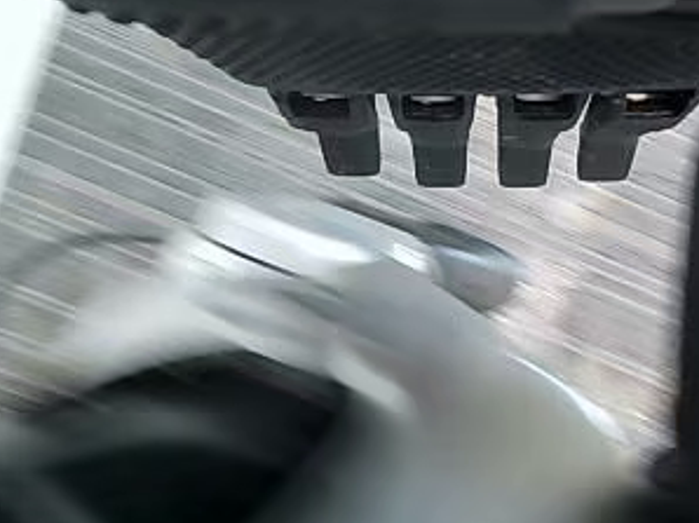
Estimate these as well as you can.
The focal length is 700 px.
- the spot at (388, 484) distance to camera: 88 mm.
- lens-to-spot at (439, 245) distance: 682 mm.
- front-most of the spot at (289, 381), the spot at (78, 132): The spot at (289, 381).
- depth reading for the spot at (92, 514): 75 mm.
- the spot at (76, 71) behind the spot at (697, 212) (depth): 665 mm.
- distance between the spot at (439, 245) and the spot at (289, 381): 588 mm.
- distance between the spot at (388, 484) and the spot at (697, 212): 50 mm.
